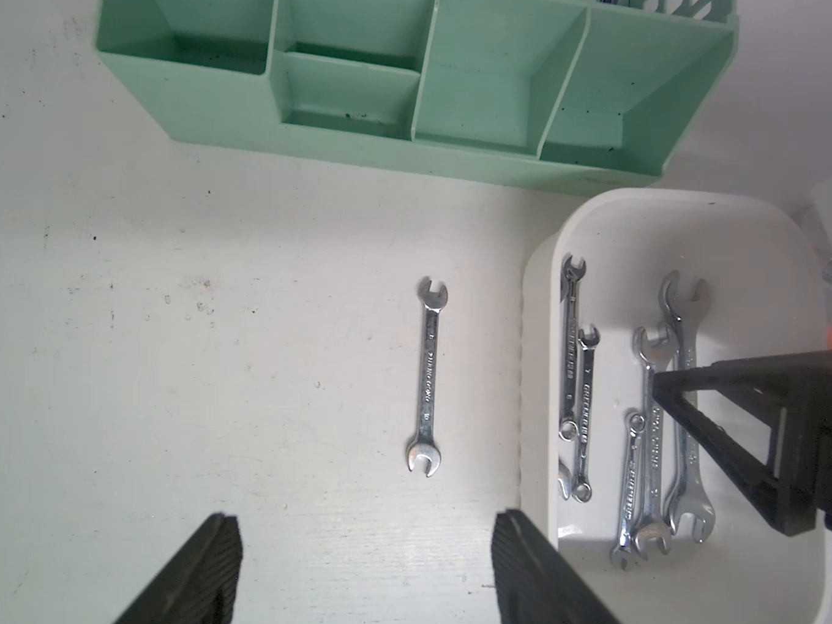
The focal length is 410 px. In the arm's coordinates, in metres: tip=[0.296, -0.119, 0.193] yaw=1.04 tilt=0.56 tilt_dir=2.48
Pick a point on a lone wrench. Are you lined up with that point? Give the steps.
Lone wrench: pixel (427, 381)
Spot straight below the gripper: (349, 403)
Offset right in the image ≈ 0.053 m
Offset up in the image ≈ 0.013 m
Image right, in the arm's axes = (cos(yaw), sin(yaw)) = (cos(1.04), sin(1.04)) = (0.506, 0.862)
Image up, in the arm's axes = (-sin(yaw), cos(yaw)) = (-0.862, 0.506)
Move = offset right × image right + offset up × image up = 0.053 × (0.506, 0.862) + 0.013 × (-0.862, 0.506) = (0.016, 0.052) m
Goal = tip + move = (0.296, -0.119) + (0.016, 0.052) = (0.312, -0.067) m
Distance to move = √(0.016² + 0.052²) = 0.054 m
Lined up (within 0.02 m)? 0.054 ≥ 0.02, so no
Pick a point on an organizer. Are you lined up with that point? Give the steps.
Organizer: pixel (348, 13)
Spot straight below the gripper: (349, 403)
Offset right in the image ≈ -0.002 m
Offset up in the image ≈ 0.217 m
Image right, in the arm's axes = (cos(yaw), sin(yaw)) = (cos(1.04), sin(1.04)) = (0.506, 0.862)
Image up, in the arm's axes = (-sin(yaw), cos(yaw)) = (-0.862, 0.506)
Move = offset right × image right + offset up × image up = -0.002 × (0.506, 0.862) + 0.217 × (-0.862, 0.506) = (-0.188, 0.108) m
Goal = tip + move = (0.296, -0.119) + (-0.188, 0.108) = (0.108, -0.011) m
Distance to move = √((-0.188)² + 0.108²) = 0.217 m
Lined up (within 0.02 m)? 0.217 ≥ 0.02, so no
